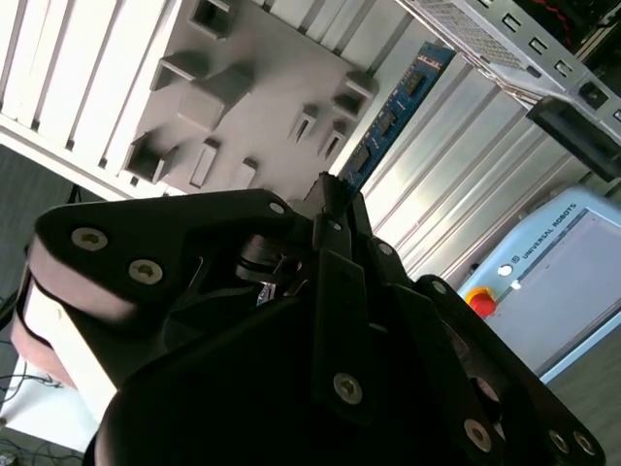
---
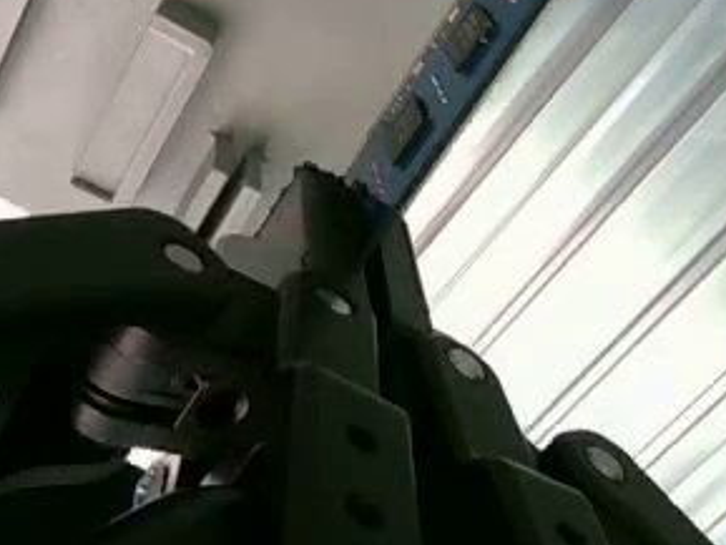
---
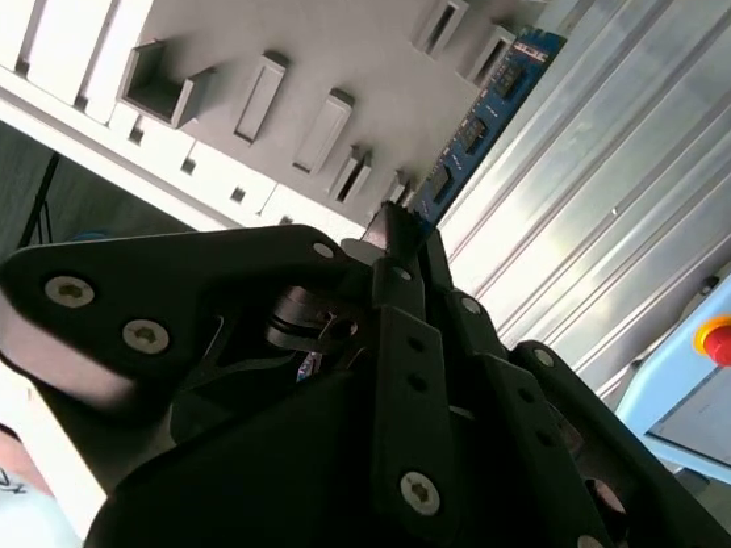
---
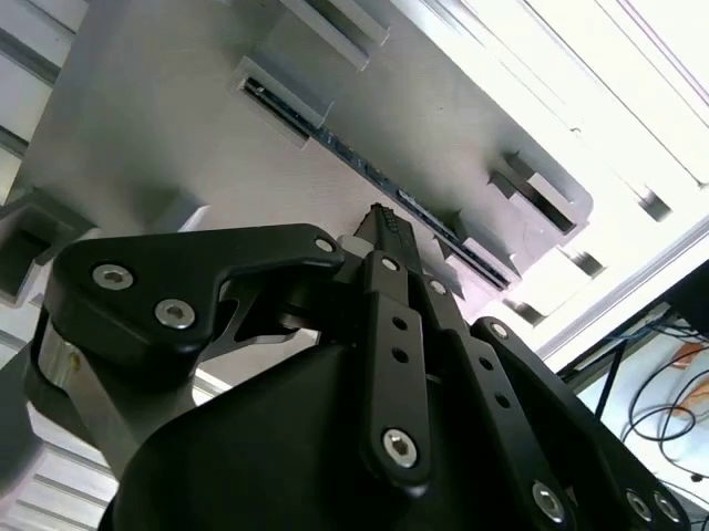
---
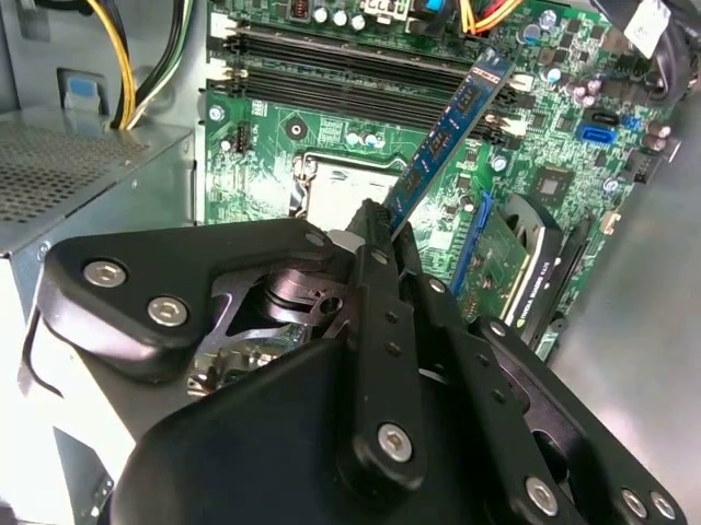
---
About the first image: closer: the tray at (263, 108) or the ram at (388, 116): the ram
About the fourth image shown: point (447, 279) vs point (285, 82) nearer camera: point (285, 82)
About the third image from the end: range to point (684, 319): 15.4 inches
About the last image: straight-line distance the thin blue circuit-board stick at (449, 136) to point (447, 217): 4.7 inches
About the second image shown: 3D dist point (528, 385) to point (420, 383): 8.5 inches
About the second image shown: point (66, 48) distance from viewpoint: 10.5 inches
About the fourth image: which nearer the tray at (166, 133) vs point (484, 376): point (484, 376)
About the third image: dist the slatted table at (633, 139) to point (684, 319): 5.7 inches
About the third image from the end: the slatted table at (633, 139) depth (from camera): 14.0 inches
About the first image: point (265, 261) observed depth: 4.5 inches
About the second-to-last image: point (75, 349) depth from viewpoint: 2.9 inches
